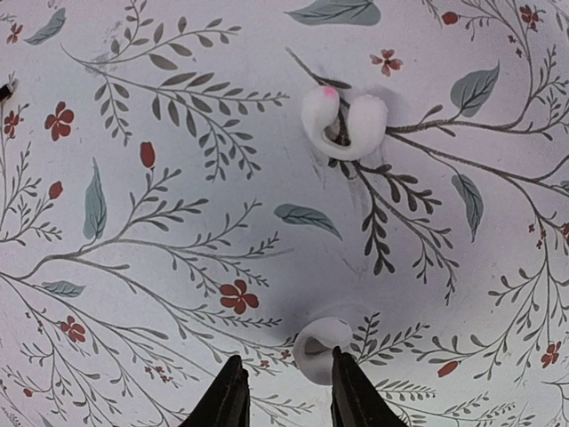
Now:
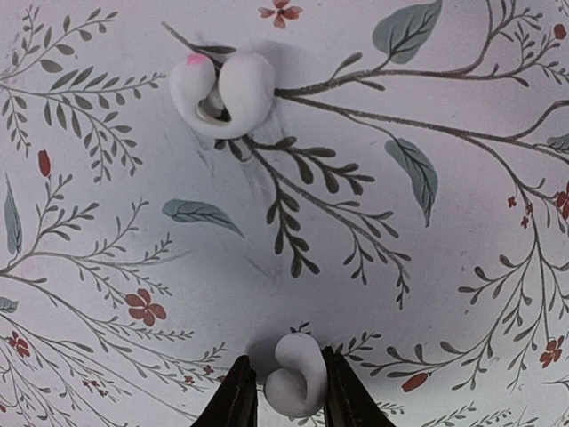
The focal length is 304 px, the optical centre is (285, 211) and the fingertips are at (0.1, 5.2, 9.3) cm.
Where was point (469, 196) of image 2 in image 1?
[503, 221]
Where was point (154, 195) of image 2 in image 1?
[268, 198]
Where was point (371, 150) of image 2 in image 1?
[441, 181]
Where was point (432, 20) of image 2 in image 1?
[491, 84]
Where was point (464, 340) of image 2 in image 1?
[487, 335]
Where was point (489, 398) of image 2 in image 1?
[500, 390]
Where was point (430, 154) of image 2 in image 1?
[480, 188]
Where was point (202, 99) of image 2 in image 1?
[328, 125]
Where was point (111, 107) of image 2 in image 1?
[232, 114]
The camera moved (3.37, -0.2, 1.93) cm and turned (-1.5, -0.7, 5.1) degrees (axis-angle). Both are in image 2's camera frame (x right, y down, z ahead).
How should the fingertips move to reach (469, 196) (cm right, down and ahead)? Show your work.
Match in image 1: (503, 221)
Lens distortion: too large to triangulate
Depth by eye ≈ 8.3 cm
Right of the camera ≈ 5.8 cm
Down from the camera ≈ -0.5 cm
From the fingertips = (right, down, depth) − fingertips = (5.8, -0.5, 8.3) − (0.1, 5.2, 9.3) = (5.7, -5.7, -1.0) cm
Between the fingers? no
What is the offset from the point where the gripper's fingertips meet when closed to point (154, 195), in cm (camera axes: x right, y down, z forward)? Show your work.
Match in image 1: (268, 198)
Lens distortion: small
With the camera's turn undone = (268, 198) rotated by (1.5, 0.7, -5.1) degrees = (270, 191)
Shift in x = 270 − 154 = 116 px
Pixels from centre = 270 − 285 = -15 px
Depth = (focal length × move right − pixels from centre × move ahead) ÷ shift = (304 × 3.37 − (-15) × 1.93) ÷ 116 = (1024.48 − (-28.95)) ÷ 116 = 1053.43 ÷ 116 = 9.1 cm
Right of the camera ≈ -4.2 cm
Down from the camera ≈ -0.5 cm
From the fingertips = (right, down, depth) − fingertips = (-4.2, -0.5, 9.1) − (0.1, 5.2, 9.3) = (-4.3, -5.7, -0.2) cm
Between the fingers? no
